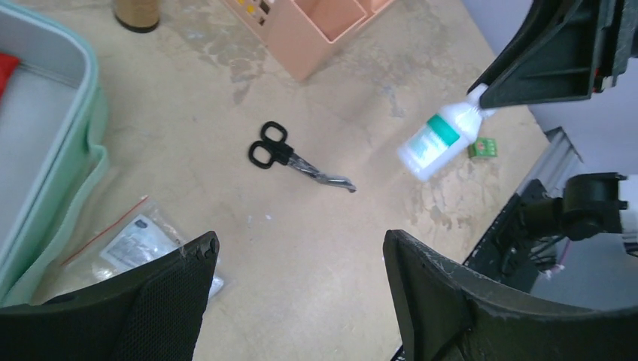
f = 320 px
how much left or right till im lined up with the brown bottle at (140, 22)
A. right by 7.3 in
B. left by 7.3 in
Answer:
B.
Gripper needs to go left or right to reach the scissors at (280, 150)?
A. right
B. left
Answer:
B.
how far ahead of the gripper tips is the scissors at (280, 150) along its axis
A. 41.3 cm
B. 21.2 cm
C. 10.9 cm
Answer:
B.
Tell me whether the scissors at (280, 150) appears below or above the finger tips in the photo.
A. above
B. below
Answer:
A.
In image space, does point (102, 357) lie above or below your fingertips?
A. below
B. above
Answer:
A.
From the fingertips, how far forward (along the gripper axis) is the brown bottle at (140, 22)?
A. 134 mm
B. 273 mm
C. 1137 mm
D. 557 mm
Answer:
B.
